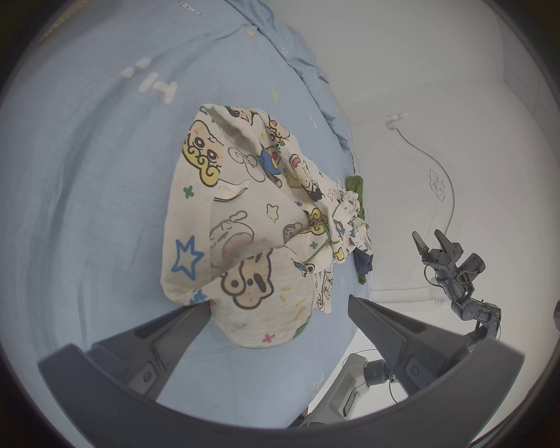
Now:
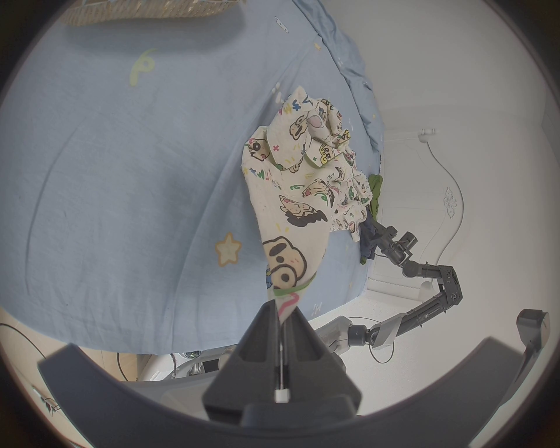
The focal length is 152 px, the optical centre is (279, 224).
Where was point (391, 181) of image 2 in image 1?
[370, 178]
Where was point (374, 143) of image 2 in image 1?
[342, 141]
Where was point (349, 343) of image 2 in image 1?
[368, 385]
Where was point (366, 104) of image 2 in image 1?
[326, 98]
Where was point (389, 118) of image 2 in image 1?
[351, 114]
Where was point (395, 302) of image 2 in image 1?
[406, 308]
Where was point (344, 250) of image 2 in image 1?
[339, 288]
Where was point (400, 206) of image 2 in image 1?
[386, 202]
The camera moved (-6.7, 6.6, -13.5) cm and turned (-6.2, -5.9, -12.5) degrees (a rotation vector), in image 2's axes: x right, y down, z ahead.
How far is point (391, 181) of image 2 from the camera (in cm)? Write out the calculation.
Same point in image 1: (370, 178)
Lens distortion: too large to triangulate
Depth ~ 99.8 cm
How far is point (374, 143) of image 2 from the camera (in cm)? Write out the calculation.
Same point in image 1: (342, 141)
Lens distortion: too large to triangulate
Depth ~ 76.9 cm
